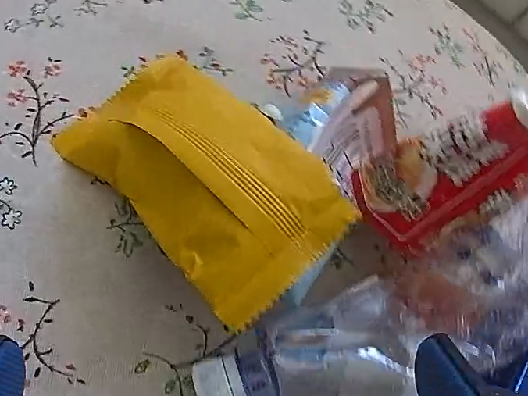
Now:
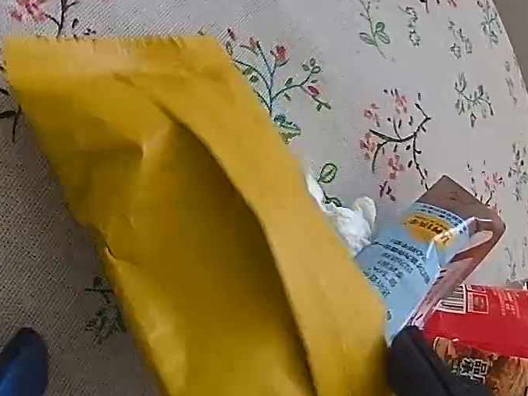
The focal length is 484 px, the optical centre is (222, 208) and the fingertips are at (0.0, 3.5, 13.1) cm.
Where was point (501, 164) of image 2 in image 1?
[423, 46]
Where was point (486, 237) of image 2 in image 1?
[372, 87]
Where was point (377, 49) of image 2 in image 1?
[253, 18]
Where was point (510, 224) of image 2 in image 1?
[457, 86]
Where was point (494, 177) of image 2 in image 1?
[418, 59]
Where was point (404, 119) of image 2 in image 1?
[297, 51]
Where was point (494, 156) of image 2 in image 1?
[410, 44]
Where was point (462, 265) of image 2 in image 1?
[370, 115]
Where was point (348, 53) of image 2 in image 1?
[232, 31]
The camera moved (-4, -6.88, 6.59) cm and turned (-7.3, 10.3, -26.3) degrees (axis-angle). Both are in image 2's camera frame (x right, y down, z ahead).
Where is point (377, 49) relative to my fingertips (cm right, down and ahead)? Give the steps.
In image 1: (253, 18)
Lens distortion: large, but it has little effect on this depth
Corrected for the turn = (253, 18) rotated by (7.3, -10.3, 26.3) degrees = (267, -37)
Parallax in x = 267 − 377 = -110 px
Pixels from centre = 267 − 222 = 45 px
Depth = (focal length × move right − pixels from centre × move ahead) / parallax = (484 × (-4) − 45 × 6.59) / (-110) = (-1936 − 296.55) / (-110) = -2232.55 / (-110) = 20.3 cm
Right of the camera ≈ 7.0 cm
Down from the camera ≈ -7.3 cm
From the fingertips = (right, down, depth) − fingertips = (7.0, -7.3, 20.3) − (0.0, 3.5, 13.1) = (7.0, -10.8, 7.2) cm
Between the fingers? no
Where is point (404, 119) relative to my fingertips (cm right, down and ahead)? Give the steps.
In image 1: (297, 51)
Lens distortion: large, but it has little effect on this depth
Corrected for the turn = (297, 51) rotated by (7.3, -10.3, 26.3) degrees = (291, 18)
Parallax in x = 291 − 404 = -113 px
Pixels from centre = 291 − 222 = 69 px
Depth = (focal length × move right − pixels from centre × move ahead) / parallax = (484 × (-4) − 69 × 6.59) / (-113) = (-1936 − 454.71) / (-113) = -2390.71 / (-113) = 21.2 cm
Right of the camera ≈ 8.5 cm
Down from the camera ≈ -4.2 cm
From the fingertips = (right, down, depth) − fingertips = (8.5, -4.2, 21.2) − (0.0, 3.5, 13.1) = (8.5, -7.7, 8.1) cm
Between the fingers? no
